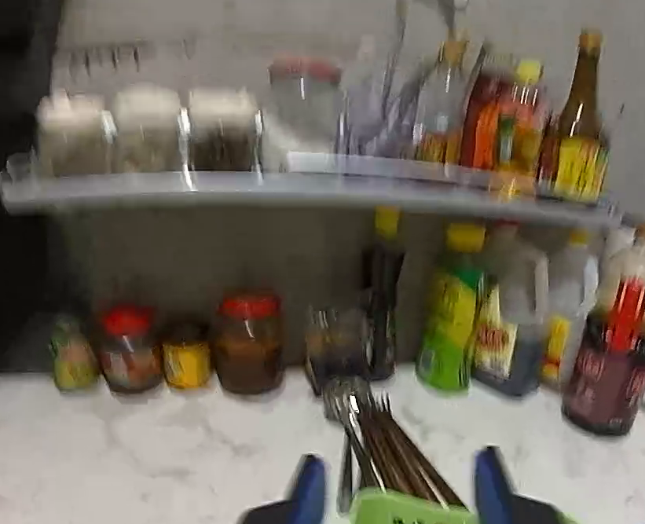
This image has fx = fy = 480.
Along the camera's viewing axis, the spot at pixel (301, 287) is 68.7 cm out.
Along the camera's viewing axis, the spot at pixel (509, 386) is 66.3 cm out.
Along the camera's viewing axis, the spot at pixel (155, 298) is 65.6 cm out.
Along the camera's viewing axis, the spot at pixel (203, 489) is 44.6 cm out.
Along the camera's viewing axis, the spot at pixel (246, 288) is 67.5 cm out.
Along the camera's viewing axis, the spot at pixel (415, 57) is 64.3 cm out.
